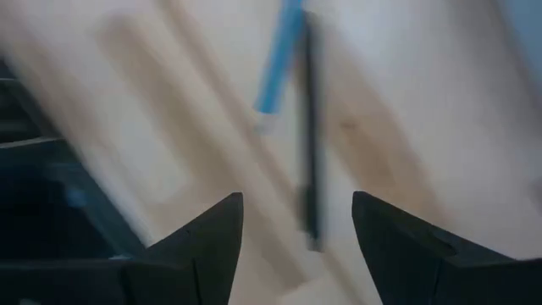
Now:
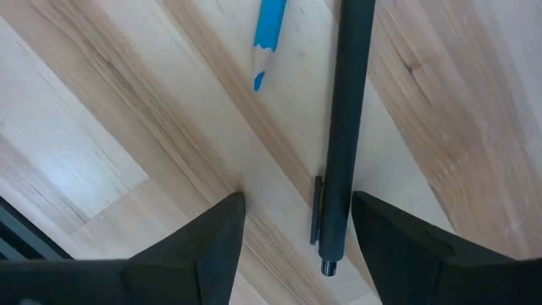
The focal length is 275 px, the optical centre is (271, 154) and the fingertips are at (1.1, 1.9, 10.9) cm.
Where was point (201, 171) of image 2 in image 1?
[225, 179]
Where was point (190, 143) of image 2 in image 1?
[221, 162]
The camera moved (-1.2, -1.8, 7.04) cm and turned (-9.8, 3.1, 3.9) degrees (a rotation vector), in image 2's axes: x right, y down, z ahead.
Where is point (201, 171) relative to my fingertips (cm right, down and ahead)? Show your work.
Match in image 1: (225, 179)
Lens distortion: small
Corrected for the turn = (225, 179) rotated by (9.8, -3.1, -3.9) degrees = (210, 136)
Parallax in y = 136 - 171 = -35 px
Pixels from centre = 136 - 154 = -18 px
Depth = (focal length * move down - pixels from centre * move ahead) / parallax = (275 * (-1.8) - (-18) * 7.04) / (-35) = (-495 - (-126.72)) / (-35) = -368.28 / (-35) = 10.5 cm
Right of the camera = (x - centre x) * depth / focal length = (201 - 271) * 10.5 / 275 = -2.7 cm
Down from the camera = (y - centre y) * depth / focal length = (171 - 154) * 10.5 / 275 = 0.6 cm
Offset = (right, down, depth) - fingertips = (-2.7, 0.6, 10.5) - (1.1, 1.9, 10.9) = (-3.8, -1.3, -0.4) cm
Between the fingers? maybe
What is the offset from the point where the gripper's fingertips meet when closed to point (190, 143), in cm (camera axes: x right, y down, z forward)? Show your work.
Match in image 1: (221, 162)
Lens distortion: small
Corrected for the turn = (221, 162) rotated by (9.8, -3.1, -3.9) degrees = (204, 119)
Parallax in y = 119 - 143 = -24 px
Pixels from centre = 119 - 154 = -35 px
Depth = (focal length * move down - pixels from centre * move ahead) / parallax = (275 * (-1.8) - (-35) * 7.04) / (-24) = (-495 - (-246.4)) / (-24) = -248.6 / (-24) = 10.4 cm
Right of the camera = (x - centre x) * depth / focal length = (190 - 271) * 10.4 / 275 = -3.1 cm
Down from the camera = (y - centre y) * depth / focal length = (143 - 154) * 10.4 / 275 = -0.4 cm
Offset = (right, down, depth) - fingertips = (-3.1, -0.4, 10.4) - (1.1, 1.9, 10.9) = (-4.2, -2.3, -0.5) cm
Between the fingers? no
